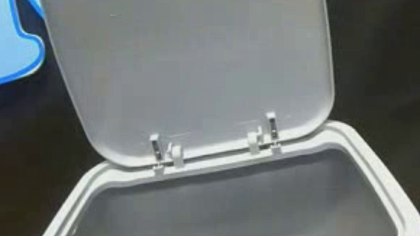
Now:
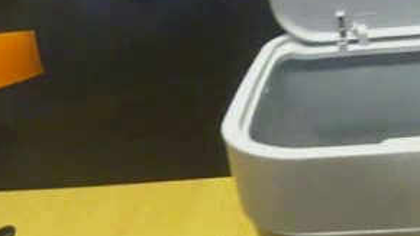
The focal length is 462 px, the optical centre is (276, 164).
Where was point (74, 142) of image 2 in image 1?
out of view
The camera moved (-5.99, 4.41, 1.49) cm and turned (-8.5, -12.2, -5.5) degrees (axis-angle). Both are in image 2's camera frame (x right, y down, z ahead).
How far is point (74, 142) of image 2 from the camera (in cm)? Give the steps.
Match in image 1: out of view, so can't triangulate
Depth by eye ~ 61.6 cm
